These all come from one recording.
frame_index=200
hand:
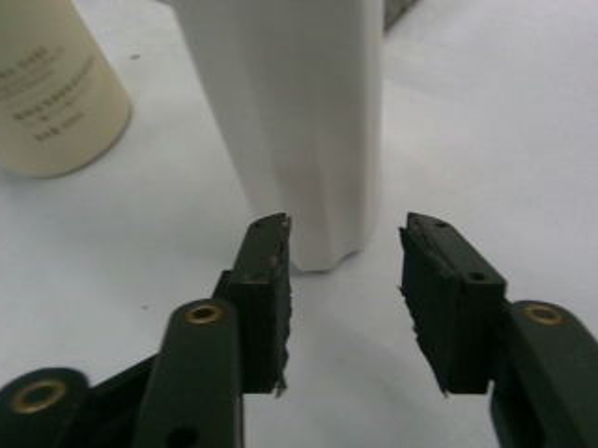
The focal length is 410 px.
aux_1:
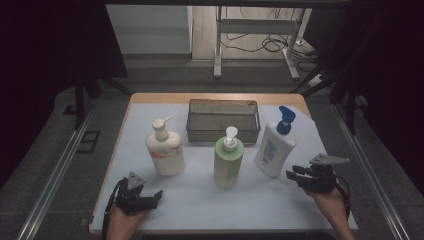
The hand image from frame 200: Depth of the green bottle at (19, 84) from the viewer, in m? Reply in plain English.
Around 0.175 metres.
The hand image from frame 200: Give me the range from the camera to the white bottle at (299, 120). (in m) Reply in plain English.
0.106 metres.
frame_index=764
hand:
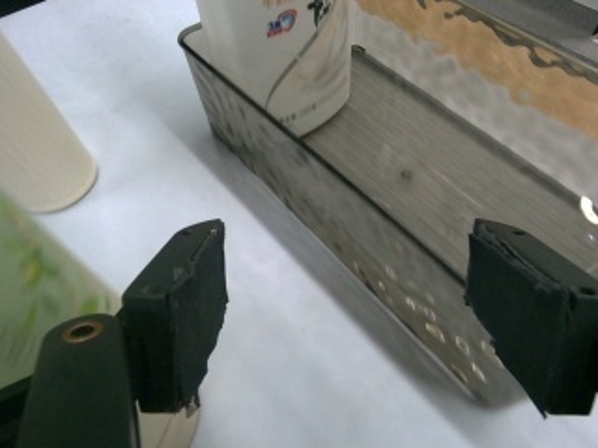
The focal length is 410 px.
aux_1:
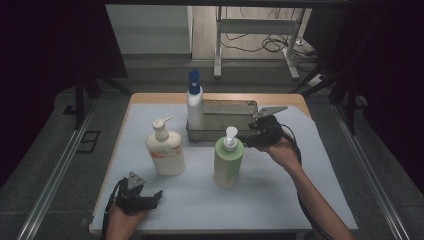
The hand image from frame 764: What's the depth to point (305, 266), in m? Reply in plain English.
Roughly 0.241 metres.
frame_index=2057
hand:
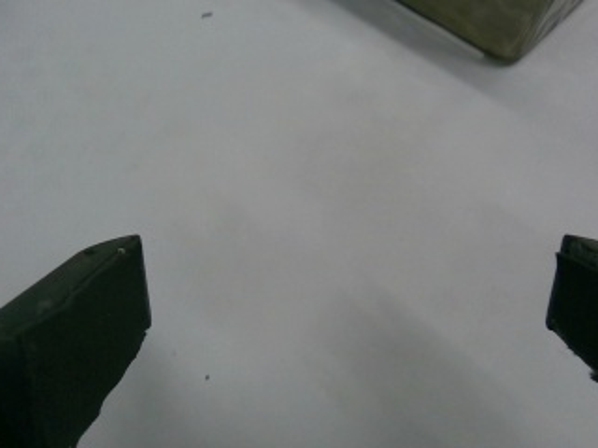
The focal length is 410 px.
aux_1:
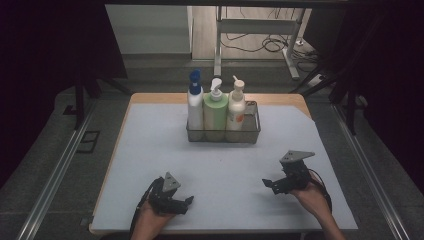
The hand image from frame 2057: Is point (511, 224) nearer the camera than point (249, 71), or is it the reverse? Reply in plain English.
Pretty sure it's point (511, 224).
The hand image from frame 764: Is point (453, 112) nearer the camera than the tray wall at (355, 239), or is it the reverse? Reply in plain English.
The tray wall at (355, 239) sits closer.
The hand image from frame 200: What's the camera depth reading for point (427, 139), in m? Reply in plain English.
Its depth is about 0.196 metres.
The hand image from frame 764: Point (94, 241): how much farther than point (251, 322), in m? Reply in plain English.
Point (94, 241) is 0.034 metres farther back.
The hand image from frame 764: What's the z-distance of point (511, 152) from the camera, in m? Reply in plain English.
0.276 metres, roughly.
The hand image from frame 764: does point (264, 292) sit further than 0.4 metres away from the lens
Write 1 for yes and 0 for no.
0
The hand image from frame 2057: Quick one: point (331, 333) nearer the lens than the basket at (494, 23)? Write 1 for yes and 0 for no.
1
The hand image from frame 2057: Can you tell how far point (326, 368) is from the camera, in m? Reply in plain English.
That's 0.135 metres.
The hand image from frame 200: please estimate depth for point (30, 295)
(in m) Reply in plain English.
It's about 0.183 metres away.
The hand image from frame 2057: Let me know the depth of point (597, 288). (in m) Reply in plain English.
Its depth is about 0.073 metres.
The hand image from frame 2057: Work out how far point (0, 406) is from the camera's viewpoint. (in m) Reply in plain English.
The depth is 0.058 metres.
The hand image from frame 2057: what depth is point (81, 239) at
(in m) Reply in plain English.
It's roughly 0.160 metres from the lens.
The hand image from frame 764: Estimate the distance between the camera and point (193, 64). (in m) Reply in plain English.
Around 0.241 metres.
